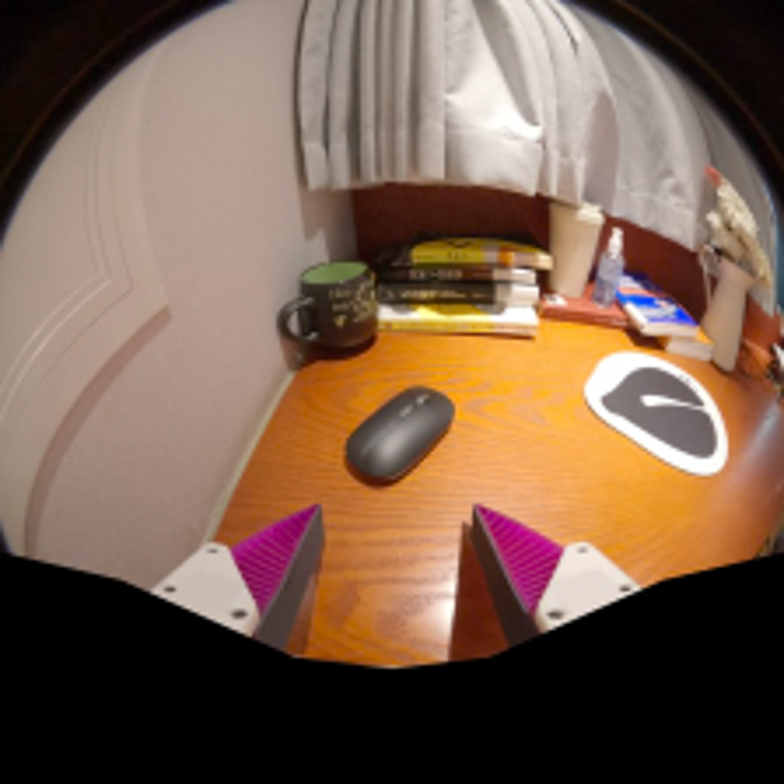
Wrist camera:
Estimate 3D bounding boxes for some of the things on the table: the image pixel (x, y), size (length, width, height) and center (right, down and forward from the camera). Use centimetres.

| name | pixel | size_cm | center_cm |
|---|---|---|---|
| black computer mouse | [418, 418] | [9.8, 5.0, 2.9] | [0.9, 3.8, 25.3] |

